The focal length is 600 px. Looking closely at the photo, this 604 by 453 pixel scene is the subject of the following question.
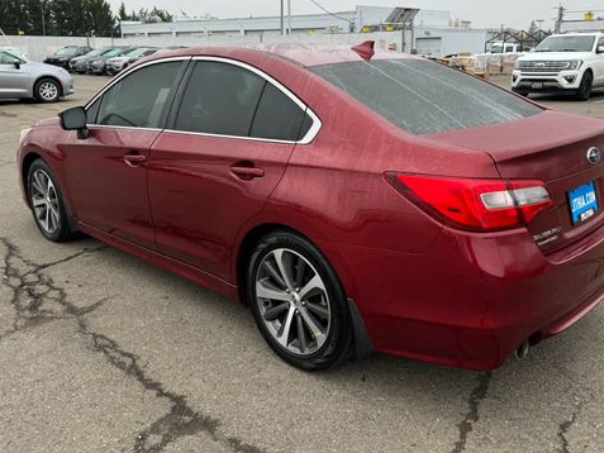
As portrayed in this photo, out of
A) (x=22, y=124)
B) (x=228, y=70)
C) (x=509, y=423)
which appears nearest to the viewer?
(x=509, y=423)

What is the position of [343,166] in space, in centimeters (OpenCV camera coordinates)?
(18, -26, 261)

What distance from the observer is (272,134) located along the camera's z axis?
2.99m

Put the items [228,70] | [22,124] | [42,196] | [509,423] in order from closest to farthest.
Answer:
[509,423]
[228,70]
[42,196]
[22,124]

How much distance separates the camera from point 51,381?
3078 millimetres

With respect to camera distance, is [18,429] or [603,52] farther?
[603,52]

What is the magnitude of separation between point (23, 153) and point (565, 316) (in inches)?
176

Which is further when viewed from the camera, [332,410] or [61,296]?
[61,296]

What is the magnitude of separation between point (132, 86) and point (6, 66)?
1385cm

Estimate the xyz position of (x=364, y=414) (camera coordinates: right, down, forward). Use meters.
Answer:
(0.28, 0.84, 2.74)

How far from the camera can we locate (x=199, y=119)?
136 inches

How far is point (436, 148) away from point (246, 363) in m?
1.53

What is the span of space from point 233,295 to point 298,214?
81cm

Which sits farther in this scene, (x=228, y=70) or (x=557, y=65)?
(x=557, y=65)

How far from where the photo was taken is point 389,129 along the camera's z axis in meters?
2.60

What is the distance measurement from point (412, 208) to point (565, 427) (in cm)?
119

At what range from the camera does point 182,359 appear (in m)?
3.25

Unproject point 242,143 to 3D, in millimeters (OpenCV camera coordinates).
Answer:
(-308, -431, 3105)

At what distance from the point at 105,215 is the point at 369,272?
2.38 metres

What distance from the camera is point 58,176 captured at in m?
4.71

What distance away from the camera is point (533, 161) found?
242cm

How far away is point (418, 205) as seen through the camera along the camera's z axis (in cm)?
238

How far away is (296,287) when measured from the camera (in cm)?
298
